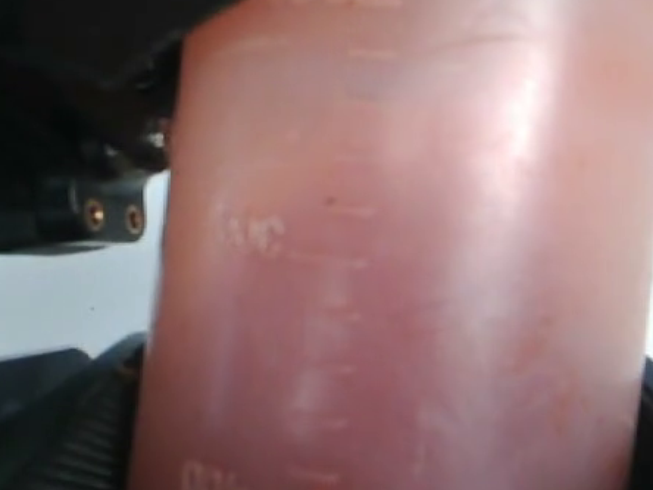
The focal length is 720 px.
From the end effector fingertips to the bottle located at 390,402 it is 51 mm.
